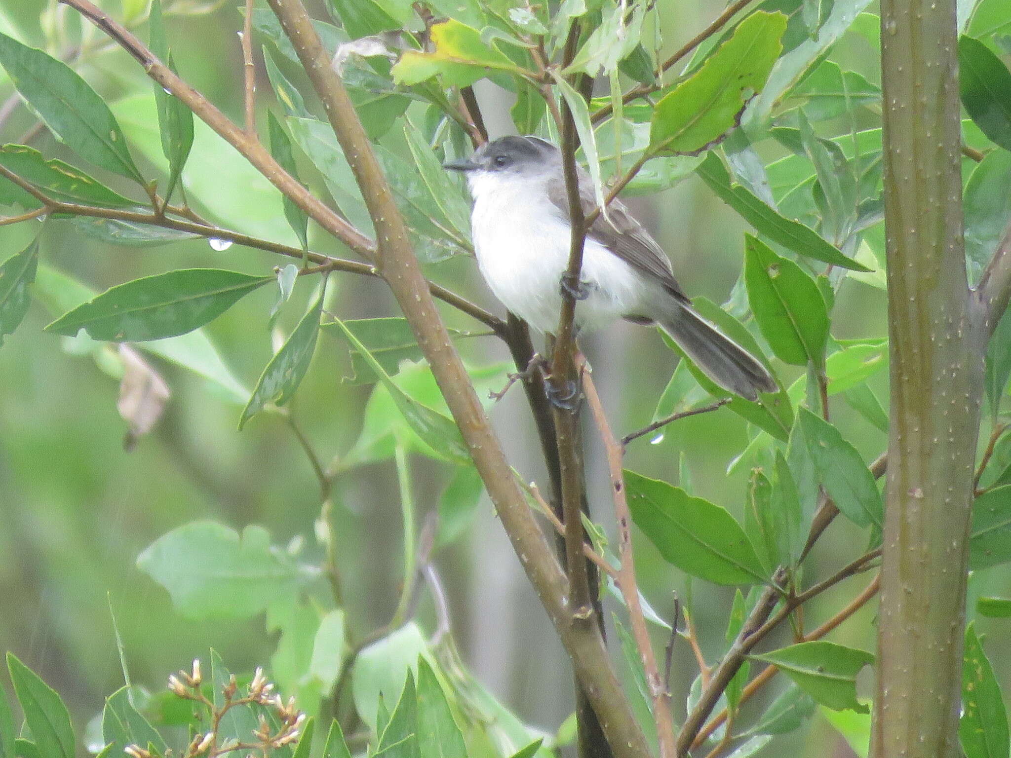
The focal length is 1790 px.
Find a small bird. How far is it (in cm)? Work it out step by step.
Position in the image: (607, 258)
Edges: (444, 164), (771, 391)
Size in the image = sqrt((771 - 444)**2 + (391 - 164)**2) = 398 px
Real size ~ 13.6 cm
Depth = focal length * real size / size in the image = 1790 * 13.6 / 398 = 61.2 cm
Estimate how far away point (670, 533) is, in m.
0.43
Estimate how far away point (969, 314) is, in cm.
38.4
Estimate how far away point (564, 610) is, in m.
0.39
